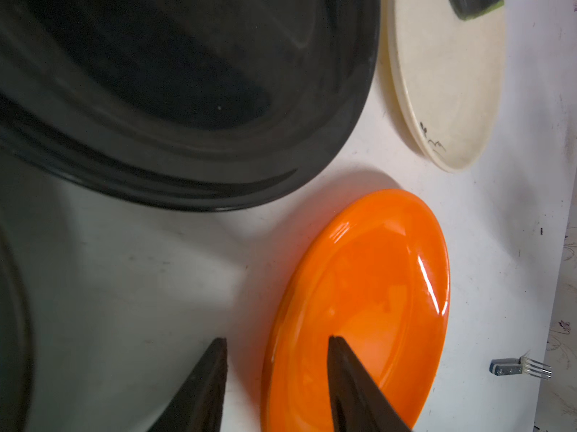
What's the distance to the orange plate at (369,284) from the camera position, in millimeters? 139 millimeters
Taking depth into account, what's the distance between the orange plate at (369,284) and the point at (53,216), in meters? 0.137 meters
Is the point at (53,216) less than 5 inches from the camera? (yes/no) yes
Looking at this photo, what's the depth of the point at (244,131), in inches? 3.3 inches
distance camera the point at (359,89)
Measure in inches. 4.1 inches
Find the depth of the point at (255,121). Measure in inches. 3.4 inches
